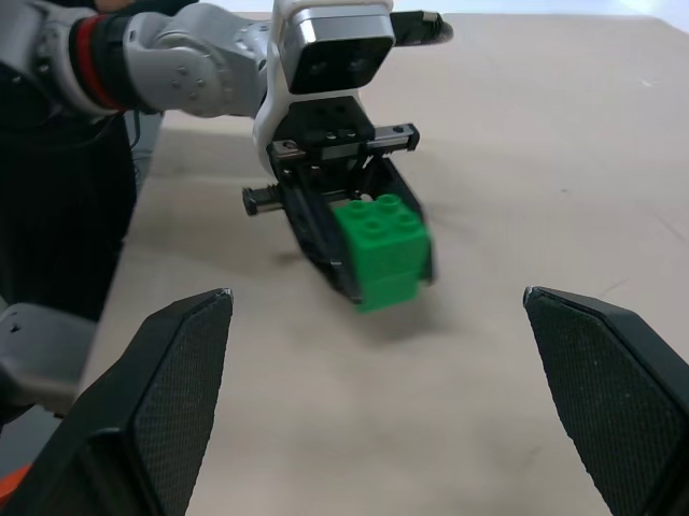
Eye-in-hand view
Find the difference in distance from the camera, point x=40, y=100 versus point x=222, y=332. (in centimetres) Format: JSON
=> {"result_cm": 17.7}
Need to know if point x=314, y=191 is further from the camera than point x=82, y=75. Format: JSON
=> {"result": false}
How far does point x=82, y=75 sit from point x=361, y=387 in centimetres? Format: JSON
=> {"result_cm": 24.9}
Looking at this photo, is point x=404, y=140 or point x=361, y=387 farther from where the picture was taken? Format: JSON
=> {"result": "point x=404, y=140"}
